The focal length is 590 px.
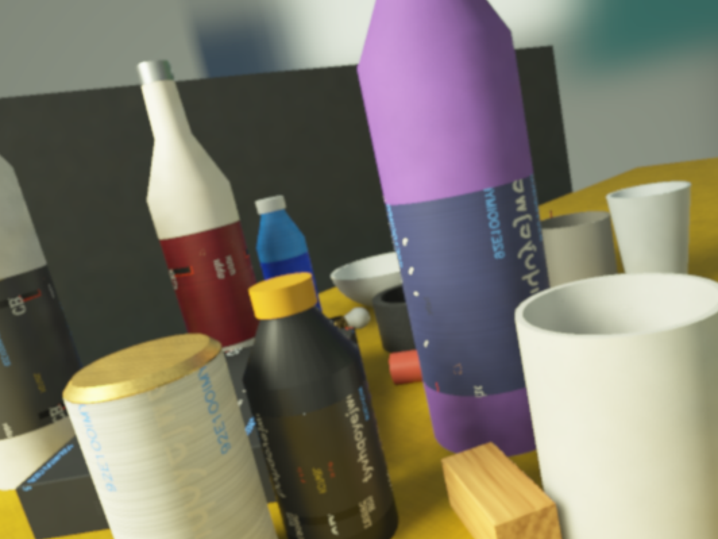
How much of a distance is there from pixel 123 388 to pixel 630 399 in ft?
0.630

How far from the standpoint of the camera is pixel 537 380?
243mm

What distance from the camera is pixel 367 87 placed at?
1.066ft

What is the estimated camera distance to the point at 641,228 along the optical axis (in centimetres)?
52.8

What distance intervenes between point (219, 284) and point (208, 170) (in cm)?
10.3

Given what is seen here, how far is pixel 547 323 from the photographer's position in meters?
0.284

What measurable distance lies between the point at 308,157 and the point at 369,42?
2.593ft

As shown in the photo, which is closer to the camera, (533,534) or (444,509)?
(533,534)

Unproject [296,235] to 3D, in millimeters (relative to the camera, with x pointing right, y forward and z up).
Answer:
(-67, 641, 36)

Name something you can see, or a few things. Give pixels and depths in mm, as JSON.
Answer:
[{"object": "block", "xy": [504, 509], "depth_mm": 247}, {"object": "bottle", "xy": [317, 428], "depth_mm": 264}, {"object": "cup", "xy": [652, 227], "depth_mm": 523}, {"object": "can", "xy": [177, 477], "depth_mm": 235}]

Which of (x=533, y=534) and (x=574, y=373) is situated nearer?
(x=574, y=373)

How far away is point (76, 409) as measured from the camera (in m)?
0.234

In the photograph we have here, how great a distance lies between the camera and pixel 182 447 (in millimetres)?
235

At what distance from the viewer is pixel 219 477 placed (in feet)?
0.804

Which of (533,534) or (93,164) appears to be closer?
(533,534)

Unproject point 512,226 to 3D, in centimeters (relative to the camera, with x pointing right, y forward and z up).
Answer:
(8.3, 31.6, 2.3)

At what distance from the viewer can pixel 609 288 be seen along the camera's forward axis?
285 mm

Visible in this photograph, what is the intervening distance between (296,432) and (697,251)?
1.884 feet
